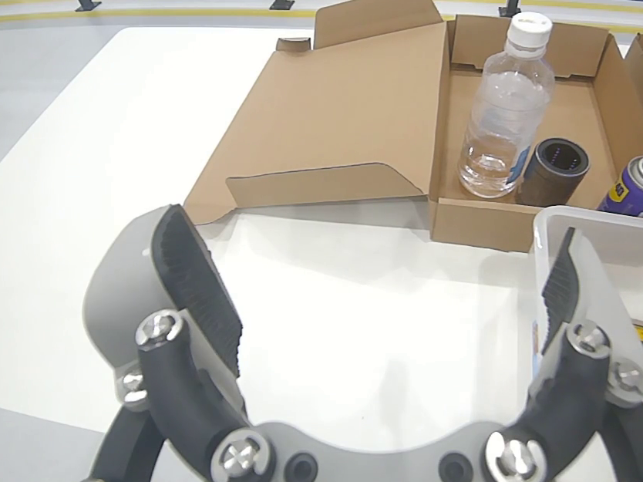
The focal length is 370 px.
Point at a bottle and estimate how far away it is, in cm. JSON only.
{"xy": [517, 76], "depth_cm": 28.9}
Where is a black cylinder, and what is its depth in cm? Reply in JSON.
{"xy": [558, 164], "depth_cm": 35.8}
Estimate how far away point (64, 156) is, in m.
0.461
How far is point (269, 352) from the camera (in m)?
0.312
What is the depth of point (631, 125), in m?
0.399
